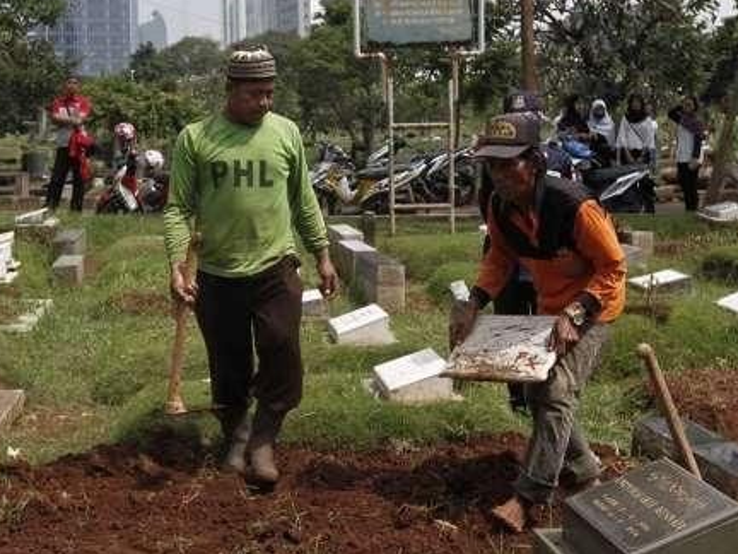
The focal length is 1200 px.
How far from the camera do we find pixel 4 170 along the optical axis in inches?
1125

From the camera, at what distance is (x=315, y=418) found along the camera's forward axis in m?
5.52

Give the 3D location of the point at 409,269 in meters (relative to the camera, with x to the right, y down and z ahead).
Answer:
(0.36, -0.07, 10.78)

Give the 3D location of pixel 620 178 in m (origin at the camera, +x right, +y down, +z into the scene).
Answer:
(2.91, -1.14, 14.01)

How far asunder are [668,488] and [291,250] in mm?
1926

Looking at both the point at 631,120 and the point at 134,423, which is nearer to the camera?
the point at 134,423

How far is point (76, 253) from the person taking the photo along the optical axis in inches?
453

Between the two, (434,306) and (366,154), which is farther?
(366,154)

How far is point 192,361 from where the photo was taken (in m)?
7.08

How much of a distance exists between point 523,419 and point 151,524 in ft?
7.04

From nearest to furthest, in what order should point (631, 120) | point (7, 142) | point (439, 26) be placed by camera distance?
1. point (439, 26)
2. point (631, 120)
3. point (7, 142)

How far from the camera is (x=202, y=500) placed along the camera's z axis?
15.1 feet

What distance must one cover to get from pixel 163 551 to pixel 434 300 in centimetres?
564

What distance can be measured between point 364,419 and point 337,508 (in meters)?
1.01

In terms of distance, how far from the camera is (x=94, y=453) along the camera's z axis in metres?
5.17

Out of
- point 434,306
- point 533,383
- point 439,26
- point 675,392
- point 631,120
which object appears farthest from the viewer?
point 631,120

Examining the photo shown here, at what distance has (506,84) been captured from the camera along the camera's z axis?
68.7 feet

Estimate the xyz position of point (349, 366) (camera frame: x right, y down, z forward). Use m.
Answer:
(-0.12, 0.52, 7.00)

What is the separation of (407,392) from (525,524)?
1646mm

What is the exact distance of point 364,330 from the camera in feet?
24.5

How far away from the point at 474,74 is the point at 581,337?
17.3m

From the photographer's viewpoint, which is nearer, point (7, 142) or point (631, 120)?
point (631, 120)

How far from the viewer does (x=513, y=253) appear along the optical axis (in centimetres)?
451
